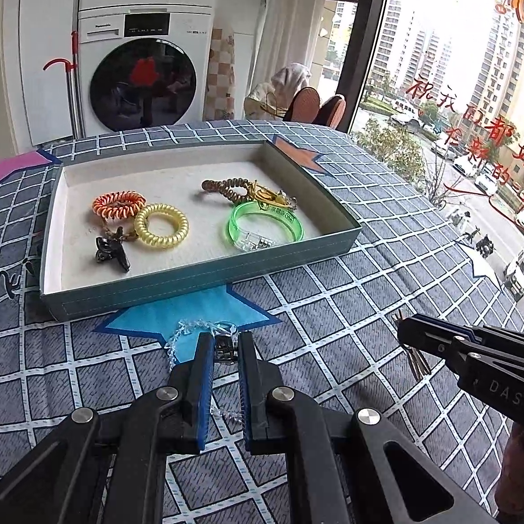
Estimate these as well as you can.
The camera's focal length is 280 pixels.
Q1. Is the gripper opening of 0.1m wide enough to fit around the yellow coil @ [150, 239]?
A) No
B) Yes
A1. B

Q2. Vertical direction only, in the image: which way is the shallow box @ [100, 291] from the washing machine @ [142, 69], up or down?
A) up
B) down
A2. B

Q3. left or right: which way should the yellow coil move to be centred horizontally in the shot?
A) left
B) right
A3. B

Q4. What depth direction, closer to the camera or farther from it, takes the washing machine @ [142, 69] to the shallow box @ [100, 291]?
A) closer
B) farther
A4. A

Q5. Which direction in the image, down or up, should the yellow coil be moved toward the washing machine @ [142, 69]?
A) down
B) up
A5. B

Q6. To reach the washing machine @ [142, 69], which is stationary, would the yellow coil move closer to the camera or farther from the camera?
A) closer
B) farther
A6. B

